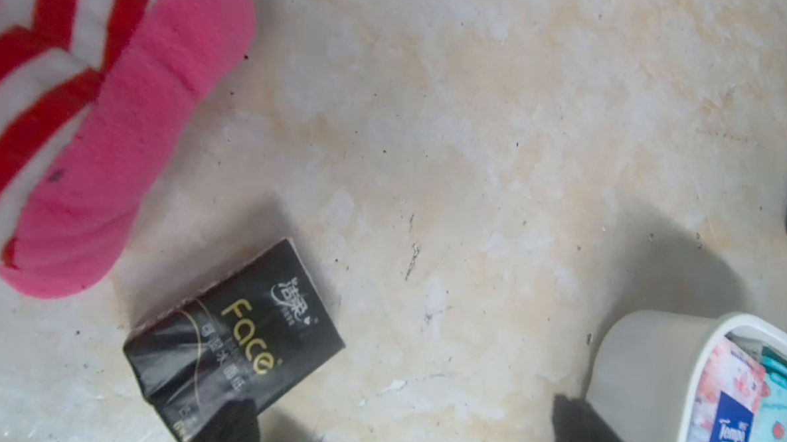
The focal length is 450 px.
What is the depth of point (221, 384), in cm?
15.4
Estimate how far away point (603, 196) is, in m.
0.278
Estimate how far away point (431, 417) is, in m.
0.216
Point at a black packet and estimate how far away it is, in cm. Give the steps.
Pixel: (241, 342)
Edges: (201, 292), (269, 405)
Apparent size = √((269 − 201)² + (405 − 292)²) = 132 px
Real size ≈ 4.5 cm
Depth = focal length × real size ÷ apparent size = 450 × 4.5 ÷ 132 = 15.3 cm
